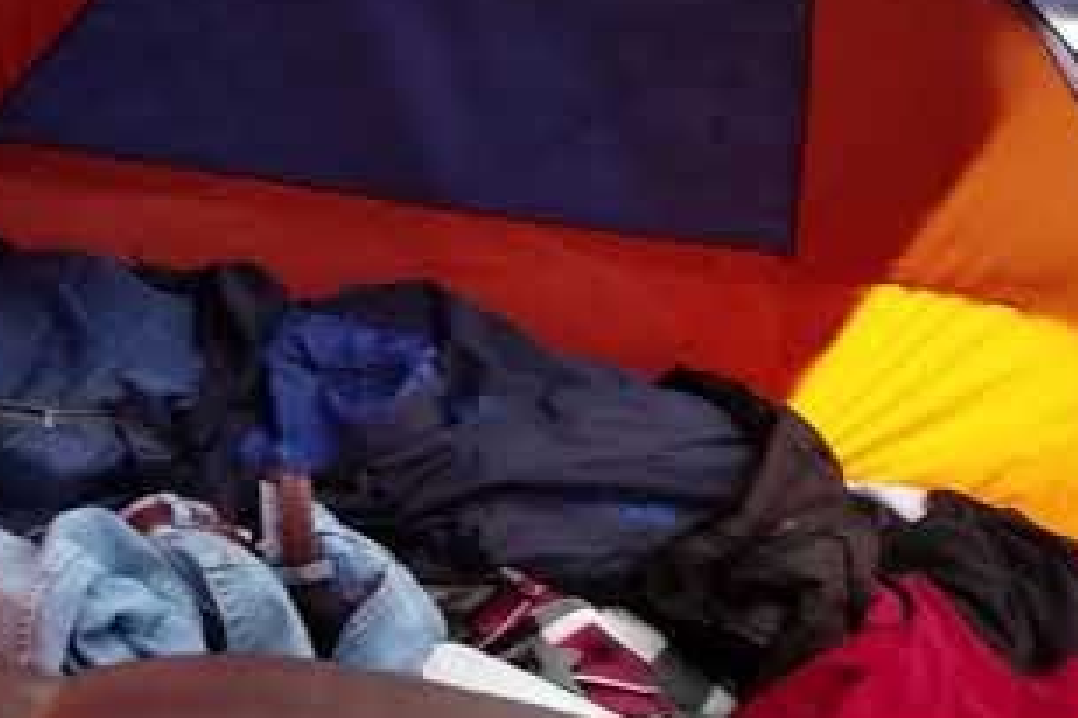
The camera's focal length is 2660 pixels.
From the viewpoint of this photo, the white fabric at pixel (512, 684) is 260.4 centimetres away.
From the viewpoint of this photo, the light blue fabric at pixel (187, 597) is 263.1 centimetres away.
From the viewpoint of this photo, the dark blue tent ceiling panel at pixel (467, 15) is 339.6 centimetres away.
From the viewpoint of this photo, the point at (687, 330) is 339.2 centimetres away.
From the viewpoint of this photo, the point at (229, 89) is 348.3 centimetres away.
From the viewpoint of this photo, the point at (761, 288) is 338.2 centimetres away.
